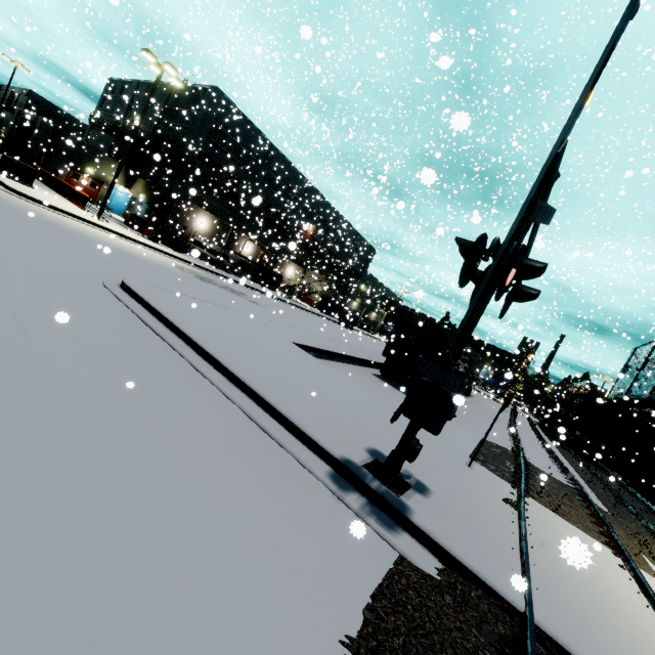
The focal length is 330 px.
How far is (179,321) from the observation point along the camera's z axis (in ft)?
25.0

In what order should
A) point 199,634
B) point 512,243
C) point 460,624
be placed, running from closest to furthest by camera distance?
point 199,634 → point 460,624 → point 512,243

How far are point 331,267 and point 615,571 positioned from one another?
52534 millimetres

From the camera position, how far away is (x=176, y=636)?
6.80ft

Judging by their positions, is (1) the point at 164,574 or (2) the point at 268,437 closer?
(1) the point at 164,574

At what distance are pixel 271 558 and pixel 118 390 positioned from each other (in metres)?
2.92

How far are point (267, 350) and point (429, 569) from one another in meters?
6.59

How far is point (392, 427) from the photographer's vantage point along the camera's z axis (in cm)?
800

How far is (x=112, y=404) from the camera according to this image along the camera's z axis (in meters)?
3.96

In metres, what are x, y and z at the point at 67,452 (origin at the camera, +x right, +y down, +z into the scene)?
(-2.38, 1.14, 2.99)

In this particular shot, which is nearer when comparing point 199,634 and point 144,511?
point 199,634

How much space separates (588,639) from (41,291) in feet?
31.9

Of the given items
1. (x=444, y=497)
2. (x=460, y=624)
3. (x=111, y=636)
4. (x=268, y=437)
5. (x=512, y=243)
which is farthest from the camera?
(x=444, y=497)

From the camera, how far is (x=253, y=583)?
2.65 meters

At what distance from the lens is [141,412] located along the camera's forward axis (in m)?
4.12

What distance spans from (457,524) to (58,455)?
4.98m

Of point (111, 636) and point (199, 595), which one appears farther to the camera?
point (199, 595)

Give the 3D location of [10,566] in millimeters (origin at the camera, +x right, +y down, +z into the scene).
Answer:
(-1940, 1464, 2006)

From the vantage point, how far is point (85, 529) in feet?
7.97

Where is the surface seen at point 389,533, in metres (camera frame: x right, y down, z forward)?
(0.77, 2.57, 4.08)

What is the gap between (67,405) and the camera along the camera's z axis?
358 centimetres

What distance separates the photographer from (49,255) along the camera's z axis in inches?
347

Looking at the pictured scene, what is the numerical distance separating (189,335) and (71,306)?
2160mm
